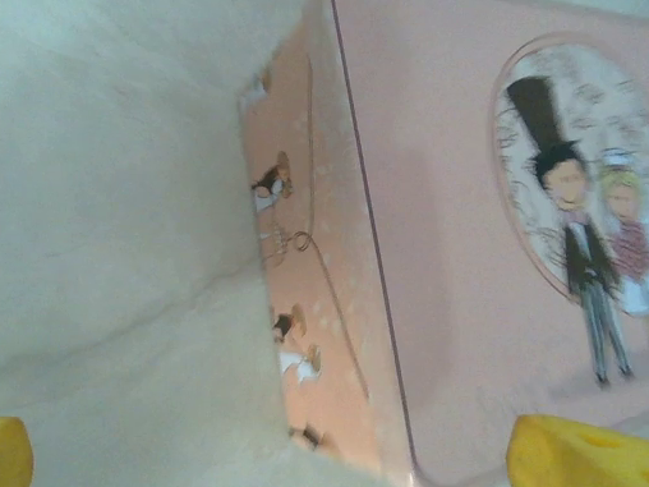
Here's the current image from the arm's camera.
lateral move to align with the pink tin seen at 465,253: 66 millimeters right.
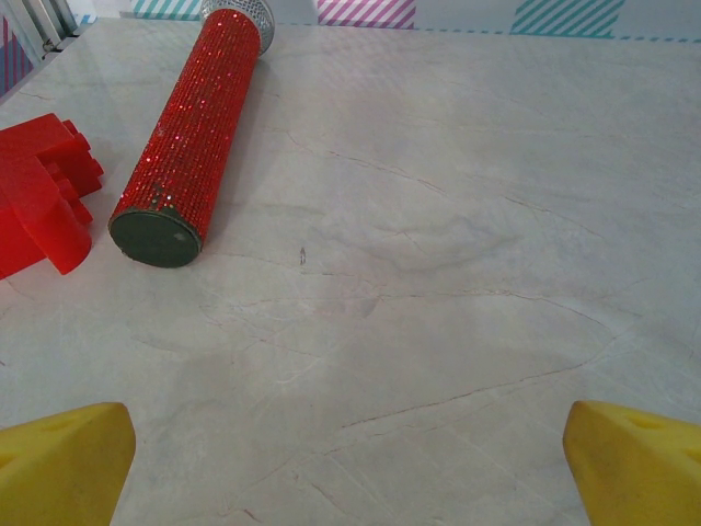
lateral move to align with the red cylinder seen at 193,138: 72 millimeters left.
